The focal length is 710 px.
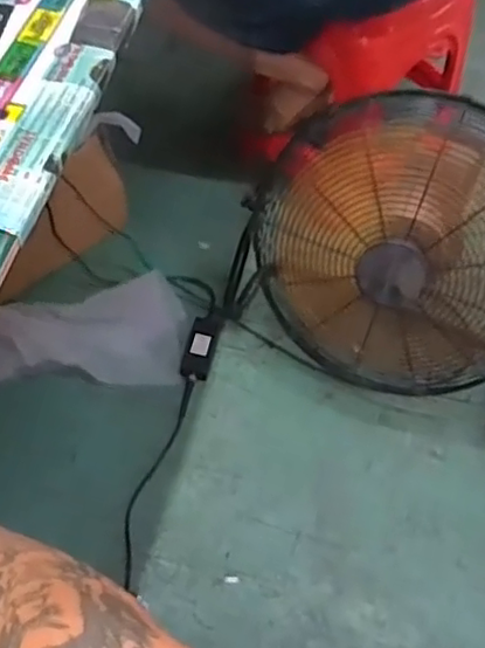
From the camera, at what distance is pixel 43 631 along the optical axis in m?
0.302

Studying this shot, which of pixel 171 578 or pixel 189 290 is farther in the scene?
pixel 189 290

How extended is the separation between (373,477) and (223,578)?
1.084 ft

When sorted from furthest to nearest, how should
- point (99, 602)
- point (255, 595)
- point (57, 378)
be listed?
point (57, 378) → point (255, 595) → point (99, 602)

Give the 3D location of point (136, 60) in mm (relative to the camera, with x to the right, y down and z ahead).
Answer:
(-239, -582, 1583)

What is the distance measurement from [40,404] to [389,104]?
0.826m

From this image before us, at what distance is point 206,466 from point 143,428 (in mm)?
141

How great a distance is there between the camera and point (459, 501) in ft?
4.285

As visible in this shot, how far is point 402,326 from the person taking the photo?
1148mm

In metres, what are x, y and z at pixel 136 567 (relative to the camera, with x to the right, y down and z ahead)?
(-0.187, 0.427, 1.214)

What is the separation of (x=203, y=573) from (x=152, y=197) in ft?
2.819

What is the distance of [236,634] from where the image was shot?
1.173 metres

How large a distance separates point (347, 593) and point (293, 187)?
2.313ft

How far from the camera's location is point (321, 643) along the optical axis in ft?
3.841

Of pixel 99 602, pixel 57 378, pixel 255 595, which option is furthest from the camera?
pixel 57 378

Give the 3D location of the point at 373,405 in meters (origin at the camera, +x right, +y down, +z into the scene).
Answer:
(0.246, 0.157, 1.359)

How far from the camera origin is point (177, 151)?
5.242ft

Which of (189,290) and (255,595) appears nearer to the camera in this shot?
(255,595)

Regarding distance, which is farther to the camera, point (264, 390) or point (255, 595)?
point (264, 390)

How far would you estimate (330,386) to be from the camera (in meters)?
1.378

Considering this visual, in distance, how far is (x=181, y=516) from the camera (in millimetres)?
1266

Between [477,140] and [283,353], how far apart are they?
20.85 inches

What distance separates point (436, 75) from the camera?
1.433 meters
